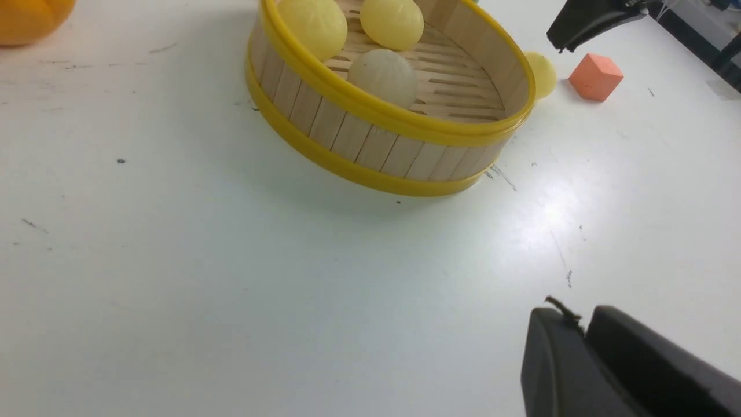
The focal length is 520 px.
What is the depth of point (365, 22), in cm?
44.1
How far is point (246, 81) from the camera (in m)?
0.396
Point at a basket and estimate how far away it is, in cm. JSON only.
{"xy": [420, 151], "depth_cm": 35.0}
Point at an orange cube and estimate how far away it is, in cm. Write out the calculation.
Pixel: (595, 79)
Edge pixels: (581, 96), (610, 59)
Span in pixels = √((610 - 581)² + (96 - 59)²) = 47 px
Actual span ≈ 5.0 cm
Depth = focal length × actual span / span in pixels = 520 × 5.0 / 47 = 55.3 cm
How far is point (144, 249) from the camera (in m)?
0.278
